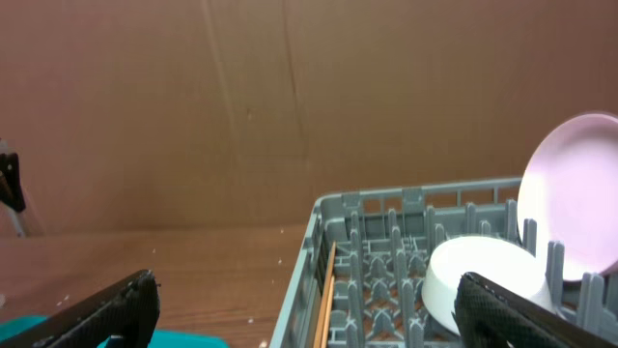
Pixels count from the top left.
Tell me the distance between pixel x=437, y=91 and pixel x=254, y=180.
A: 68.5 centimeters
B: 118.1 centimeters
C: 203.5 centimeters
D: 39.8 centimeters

D: 39.8 centimeters

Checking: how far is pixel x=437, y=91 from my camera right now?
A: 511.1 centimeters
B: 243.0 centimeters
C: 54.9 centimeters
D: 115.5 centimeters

C: 54.9 centimeters

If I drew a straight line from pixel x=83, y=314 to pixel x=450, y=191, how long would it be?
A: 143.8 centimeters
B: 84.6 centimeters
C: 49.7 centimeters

C: 49.7 centimeters

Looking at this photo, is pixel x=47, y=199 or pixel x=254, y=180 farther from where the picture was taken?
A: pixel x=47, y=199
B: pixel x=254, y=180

A: pixel x=47, y=199

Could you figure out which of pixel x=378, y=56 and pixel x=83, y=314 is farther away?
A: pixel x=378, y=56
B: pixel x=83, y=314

A: pixel x=378, y=56

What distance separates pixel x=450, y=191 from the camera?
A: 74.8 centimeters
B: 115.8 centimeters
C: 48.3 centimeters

C: 48.3 centimeters

